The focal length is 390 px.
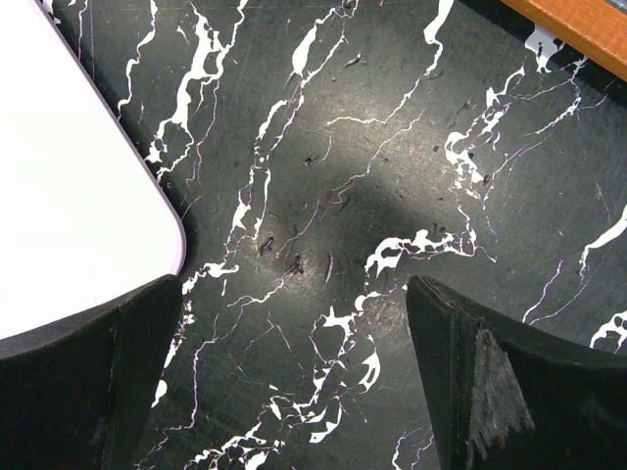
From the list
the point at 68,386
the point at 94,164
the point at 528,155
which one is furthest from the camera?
the point at 94,164

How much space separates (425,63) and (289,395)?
21.7cm

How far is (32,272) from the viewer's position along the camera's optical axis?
259mm

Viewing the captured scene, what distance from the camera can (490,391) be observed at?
0.08 metres

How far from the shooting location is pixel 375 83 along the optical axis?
0.700 feet

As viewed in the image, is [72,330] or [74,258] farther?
[74,258]

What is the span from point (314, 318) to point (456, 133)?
0.448 feet

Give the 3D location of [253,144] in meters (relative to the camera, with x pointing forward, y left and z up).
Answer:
(0.228, 0.036, 0.056)

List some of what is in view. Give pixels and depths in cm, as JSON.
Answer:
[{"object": "large lilac tray", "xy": [70, 166], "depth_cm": 24.2}]

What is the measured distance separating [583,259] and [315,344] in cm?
16.3

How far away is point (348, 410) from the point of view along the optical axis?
0.818 feet

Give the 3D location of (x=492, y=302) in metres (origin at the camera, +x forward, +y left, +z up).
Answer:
(0.225, -0.105, -0.037)

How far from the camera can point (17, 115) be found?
0.24m

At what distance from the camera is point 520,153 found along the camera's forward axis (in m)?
0.21

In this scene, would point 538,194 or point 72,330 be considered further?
point 538,194

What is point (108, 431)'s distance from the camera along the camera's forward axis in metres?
0.09

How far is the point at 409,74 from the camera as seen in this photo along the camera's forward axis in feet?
0.69

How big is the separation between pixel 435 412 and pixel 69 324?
0.10m
